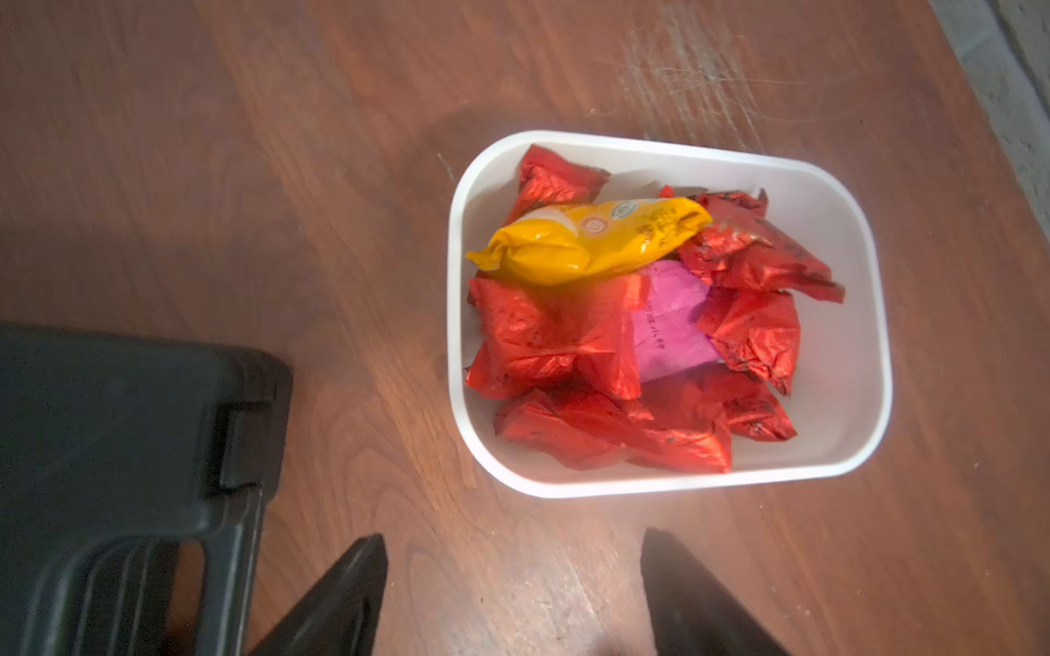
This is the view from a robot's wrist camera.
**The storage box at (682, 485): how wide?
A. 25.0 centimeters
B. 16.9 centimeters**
B

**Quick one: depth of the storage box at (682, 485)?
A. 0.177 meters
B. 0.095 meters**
A

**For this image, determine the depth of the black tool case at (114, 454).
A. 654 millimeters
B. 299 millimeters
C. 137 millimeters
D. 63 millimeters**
C

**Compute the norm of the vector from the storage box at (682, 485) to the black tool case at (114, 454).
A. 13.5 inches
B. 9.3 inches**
B

